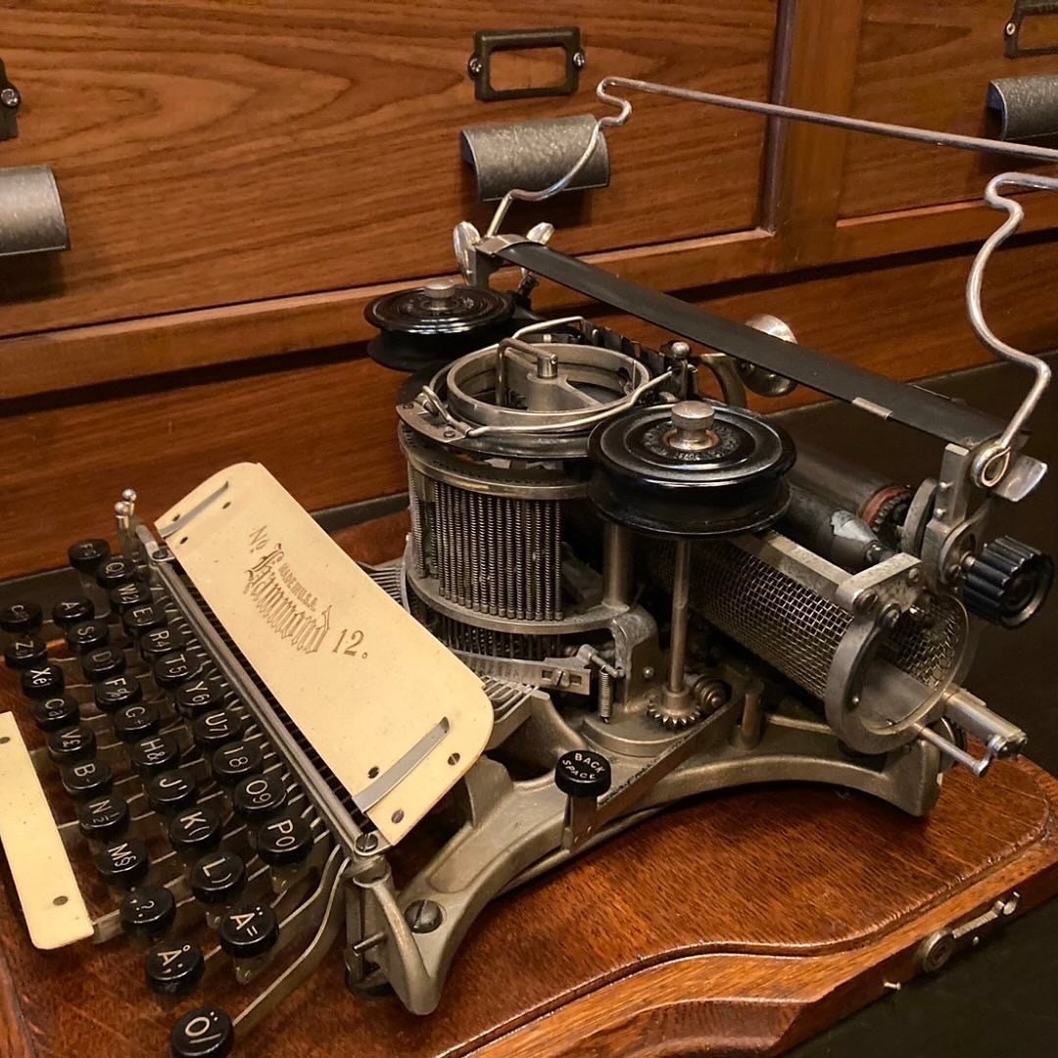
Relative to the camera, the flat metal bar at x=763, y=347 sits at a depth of 0.570 metres.
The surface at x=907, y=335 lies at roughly 0.960 metres from the camera.
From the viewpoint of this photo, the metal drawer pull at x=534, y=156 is 0.753 metres away.
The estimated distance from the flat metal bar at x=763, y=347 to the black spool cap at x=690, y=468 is 0.073 metres.
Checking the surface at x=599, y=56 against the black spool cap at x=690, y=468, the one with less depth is the black spool cap at x=690, y=468.
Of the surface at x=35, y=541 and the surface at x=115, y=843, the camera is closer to the surface at x=115, y=843.
